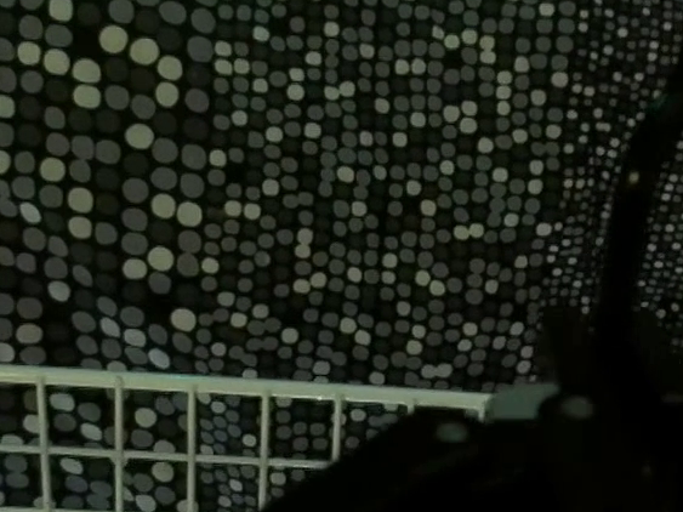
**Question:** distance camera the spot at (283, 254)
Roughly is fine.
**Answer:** approx. 19 inches

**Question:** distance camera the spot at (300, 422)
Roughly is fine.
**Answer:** approx. 20 inches

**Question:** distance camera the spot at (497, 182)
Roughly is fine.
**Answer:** approx. 18 inches

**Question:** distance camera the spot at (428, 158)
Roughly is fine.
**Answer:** approx. 19 inches

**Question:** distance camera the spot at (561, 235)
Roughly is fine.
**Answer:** approx. 19 inches

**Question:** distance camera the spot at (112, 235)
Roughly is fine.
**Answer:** approx. 19 inches

